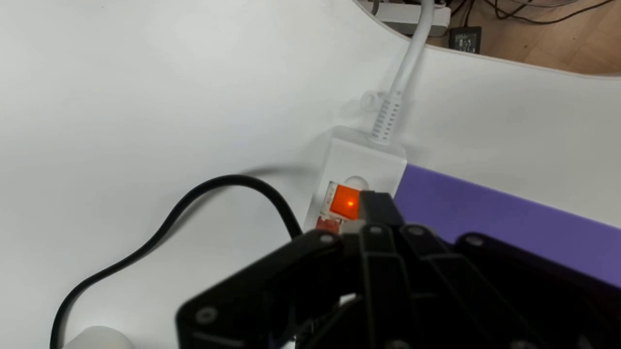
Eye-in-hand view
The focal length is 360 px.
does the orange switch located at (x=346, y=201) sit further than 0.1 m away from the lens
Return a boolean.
True
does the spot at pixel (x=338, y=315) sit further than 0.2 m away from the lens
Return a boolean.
False
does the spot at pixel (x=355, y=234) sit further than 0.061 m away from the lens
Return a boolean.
True
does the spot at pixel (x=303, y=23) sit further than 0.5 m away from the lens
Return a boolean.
False
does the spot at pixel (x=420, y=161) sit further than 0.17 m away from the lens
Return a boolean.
True
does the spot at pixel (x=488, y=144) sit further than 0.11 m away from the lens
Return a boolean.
True
